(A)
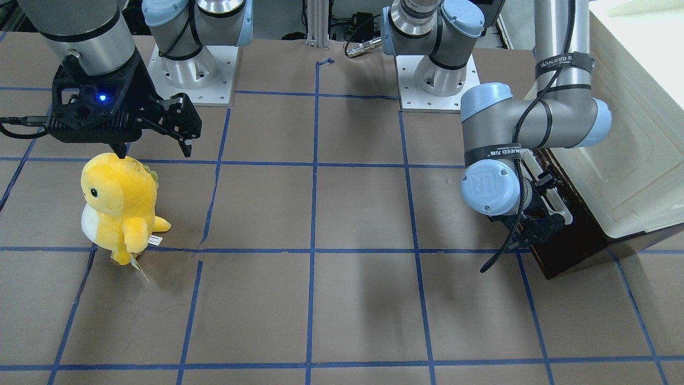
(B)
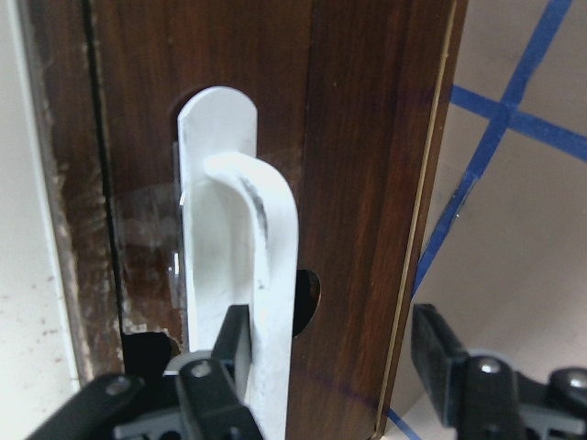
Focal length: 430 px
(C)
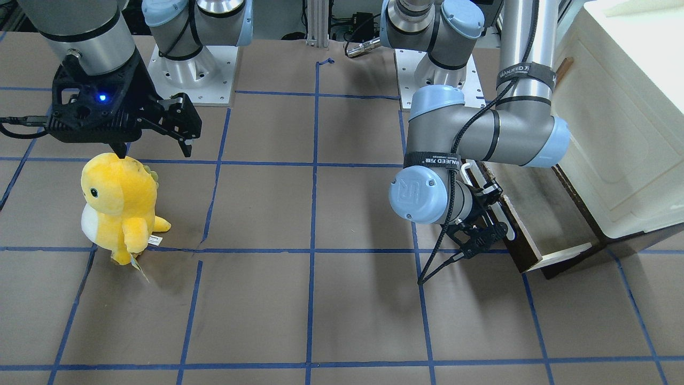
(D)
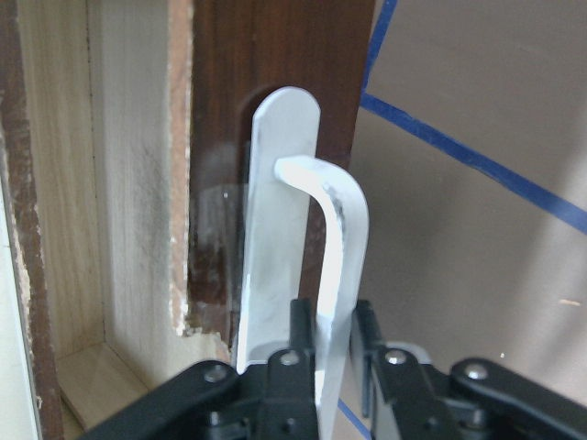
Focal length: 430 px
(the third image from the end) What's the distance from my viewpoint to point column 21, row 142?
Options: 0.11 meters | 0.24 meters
0.11 meters

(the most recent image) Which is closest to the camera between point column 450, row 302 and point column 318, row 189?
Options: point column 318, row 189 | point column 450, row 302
point column 318, row 189

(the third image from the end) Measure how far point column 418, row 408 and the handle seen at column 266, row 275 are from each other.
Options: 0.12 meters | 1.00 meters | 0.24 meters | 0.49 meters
0.24 meters

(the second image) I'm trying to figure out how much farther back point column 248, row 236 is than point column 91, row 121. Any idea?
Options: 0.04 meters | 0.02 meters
0.04 meters

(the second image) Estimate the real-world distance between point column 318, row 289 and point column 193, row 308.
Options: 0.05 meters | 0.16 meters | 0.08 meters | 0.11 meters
0.08 meters

